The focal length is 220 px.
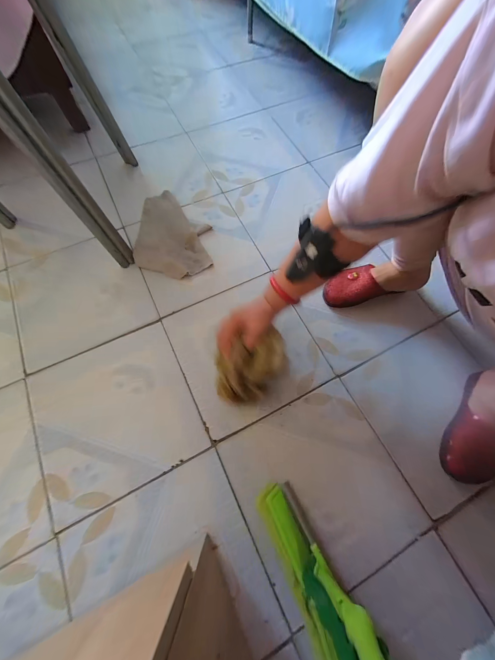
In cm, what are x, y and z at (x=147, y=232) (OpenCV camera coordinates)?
(-24.8, -24.1, 54.0)

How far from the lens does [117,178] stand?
2.201 ft

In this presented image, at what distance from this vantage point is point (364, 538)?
38.0 cm

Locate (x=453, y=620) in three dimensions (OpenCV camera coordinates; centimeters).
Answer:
(32.8, 46.3, 34.8)

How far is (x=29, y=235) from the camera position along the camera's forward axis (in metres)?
0.560

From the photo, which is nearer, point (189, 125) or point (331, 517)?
point (331, 517)

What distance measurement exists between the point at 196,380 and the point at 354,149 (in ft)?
2.784

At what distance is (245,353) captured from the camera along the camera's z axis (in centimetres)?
36.9

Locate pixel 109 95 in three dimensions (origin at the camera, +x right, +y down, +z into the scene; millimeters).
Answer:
(-482, -820, 763)

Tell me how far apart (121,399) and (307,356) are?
1.346ft

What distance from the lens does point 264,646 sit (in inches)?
12.84

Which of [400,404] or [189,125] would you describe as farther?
[189,125]

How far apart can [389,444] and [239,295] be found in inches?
17.54

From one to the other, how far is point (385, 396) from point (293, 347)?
21.8 centimetres

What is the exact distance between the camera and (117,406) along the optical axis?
0.450 metres

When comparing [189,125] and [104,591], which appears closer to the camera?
[104,591]

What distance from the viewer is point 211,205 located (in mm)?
615

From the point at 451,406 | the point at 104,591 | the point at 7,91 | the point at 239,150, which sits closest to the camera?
the point at 7,91

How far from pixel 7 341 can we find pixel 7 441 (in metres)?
0.202

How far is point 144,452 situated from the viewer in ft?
1.378

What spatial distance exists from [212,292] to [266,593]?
1.837 feet

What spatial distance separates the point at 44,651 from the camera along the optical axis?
263mm

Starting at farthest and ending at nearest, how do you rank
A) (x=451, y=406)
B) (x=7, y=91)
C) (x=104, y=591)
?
(x=451, y=406) → (x=104, y=591) → (x=7, y=91)
